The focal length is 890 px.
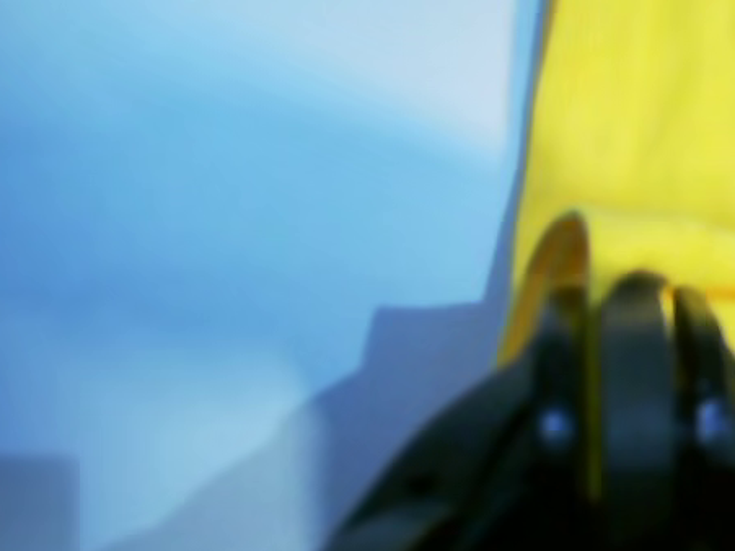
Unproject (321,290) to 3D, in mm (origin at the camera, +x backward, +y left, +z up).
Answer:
(-156, 6, -3)

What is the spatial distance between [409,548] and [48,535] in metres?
0.098

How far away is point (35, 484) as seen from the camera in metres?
0.157

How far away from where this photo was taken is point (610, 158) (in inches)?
6.23

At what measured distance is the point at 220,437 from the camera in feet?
0.508

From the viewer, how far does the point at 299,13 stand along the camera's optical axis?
0.161m

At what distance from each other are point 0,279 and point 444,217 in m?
0.069

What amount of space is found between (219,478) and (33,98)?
0.066m

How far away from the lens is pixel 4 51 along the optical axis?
0.164 m

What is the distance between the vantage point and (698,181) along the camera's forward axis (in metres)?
0.158

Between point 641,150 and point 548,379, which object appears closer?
point 548,379

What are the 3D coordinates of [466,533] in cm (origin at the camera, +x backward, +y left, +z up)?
(-7.9, -0.9, -2.3)

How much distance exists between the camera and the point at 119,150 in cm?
16.1

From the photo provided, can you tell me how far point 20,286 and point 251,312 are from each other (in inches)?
1.37

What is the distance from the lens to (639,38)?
159 millimetres

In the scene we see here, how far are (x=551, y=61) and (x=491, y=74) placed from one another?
0.011 meters

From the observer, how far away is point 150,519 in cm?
15.5

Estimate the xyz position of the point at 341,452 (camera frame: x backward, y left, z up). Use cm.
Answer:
(-15.3, 0.4, -3.0)

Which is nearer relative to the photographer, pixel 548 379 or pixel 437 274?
pixel 548 379

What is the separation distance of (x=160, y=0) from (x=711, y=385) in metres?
0.112
